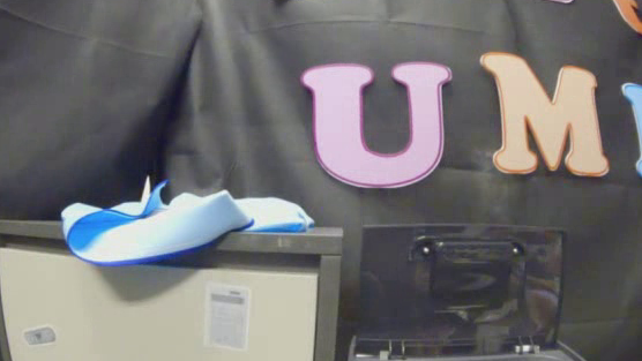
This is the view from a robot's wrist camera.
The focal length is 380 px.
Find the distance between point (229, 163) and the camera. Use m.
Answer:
0.775
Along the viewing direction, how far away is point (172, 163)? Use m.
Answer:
0.736
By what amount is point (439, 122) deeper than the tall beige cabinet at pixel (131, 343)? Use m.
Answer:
0.471
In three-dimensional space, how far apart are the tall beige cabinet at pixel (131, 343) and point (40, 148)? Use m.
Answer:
0.345
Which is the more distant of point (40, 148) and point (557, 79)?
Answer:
point (557, 79)
